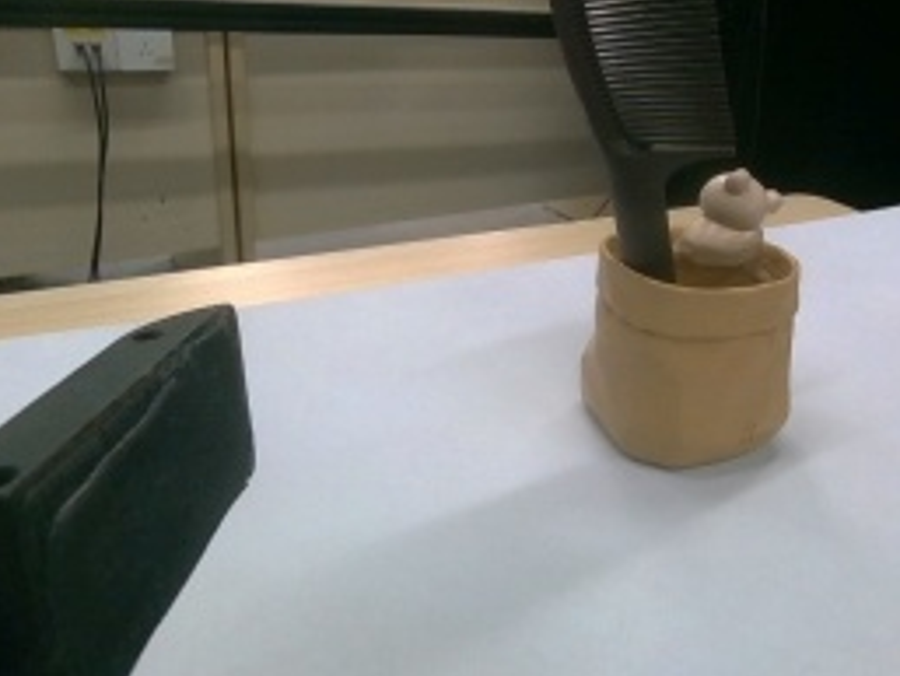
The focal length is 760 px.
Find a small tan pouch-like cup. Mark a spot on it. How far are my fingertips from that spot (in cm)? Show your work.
Where the fingertips would meet: at (594, 334), depth: about 11.4 cm
Small tan pouch-like cup: at (684, 362), depth: about 27.0 cm
Forward = object depth - fingertip depth = 27.0 - 11.4 = 15.6 cm
Right of the fingertips: about 4.5 cm
Down from the fingertips: about 2.0 cm
Straight-line distance = sqrt(forward^2 + right^2 + down^2) = sqrt(15.6^2 + 4.5^2 + 2.0^2) = 16.4 cm
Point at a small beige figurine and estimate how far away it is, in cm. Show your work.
Position in the image: (723, 239)
Edges: (721, 266), (743, 170)
Size in pixels = sqrt((743 - 721)^2 + (266 - 170)^2) = 98 px
Physical size: about 3.9 cm
Distance = focal length * physical size / size in pixels = 760 * 3.9 / 98 = 30.2 cm
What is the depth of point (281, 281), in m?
0.455
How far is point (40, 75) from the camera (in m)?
1.181
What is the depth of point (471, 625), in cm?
21.9
